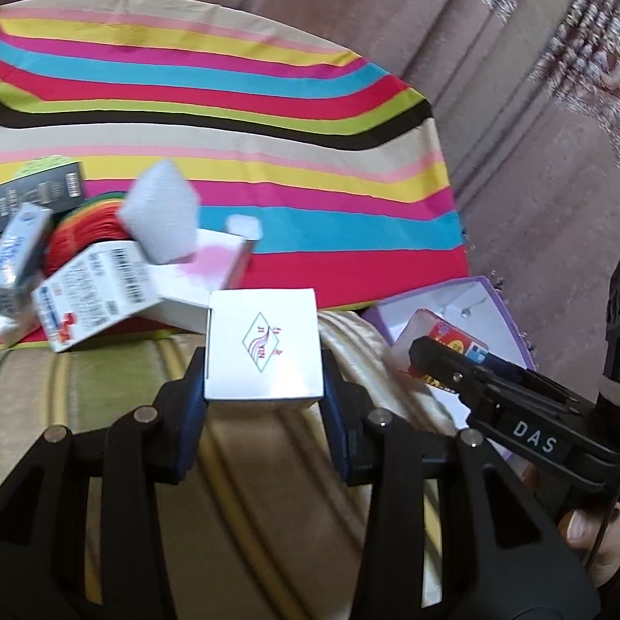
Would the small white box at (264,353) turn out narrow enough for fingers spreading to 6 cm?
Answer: Yes.
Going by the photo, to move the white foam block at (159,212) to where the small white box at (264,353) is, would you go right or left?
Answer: Right.
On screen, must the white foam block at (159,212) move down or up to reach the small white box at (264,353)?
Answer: Down.
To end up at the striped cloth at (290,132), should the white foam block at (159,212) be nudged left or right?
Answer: Right.
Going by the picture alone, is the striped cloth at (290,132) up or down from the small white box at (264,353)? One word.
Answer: Up.
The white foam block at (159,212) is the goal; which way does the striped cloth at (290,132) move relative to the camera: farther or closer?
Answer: Closer.
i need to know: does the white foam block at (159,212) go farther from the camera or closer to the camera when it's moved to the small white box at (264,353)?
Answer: Closer.
